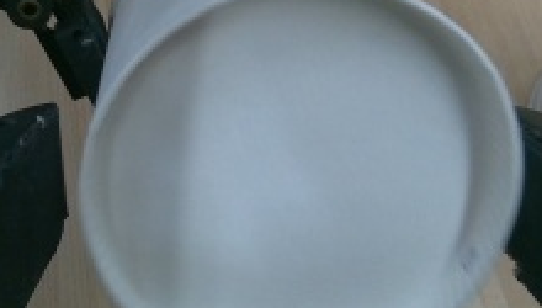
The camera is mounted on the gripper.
Q1. how far is it the spot at (252,131) to the spot at (533,282)
Measure in metres. Reply in plain English.
A1. Best guess: 0.048 m.

Q2. Depth of the spot at (498,52) from the viewer, in metres? Reply in plain English.
A2. I'd estimate 0.230 m.

Q3. Looking at this photo, what's the depth of the spot at (141,154), in metres? Reply in plain English.
A3. Maybe 0.080 m.

Q4. Estimate the real-world distance between the spot at (30,264) and the spot at (141,154). Measure in metres. Reply in plain English.
A4. It comes to 0.023 m.

Q5. How far away from the viewer does the spot at (30,264) sit, in metres? Reply in plain English.
A5. Somewhere near 0.079 m.

Q6. Do you think the spot at (40,72) or the spot at (252,131) is closer to the camera? Reply in plain English.
A6. The spot at (252,131) is closer.

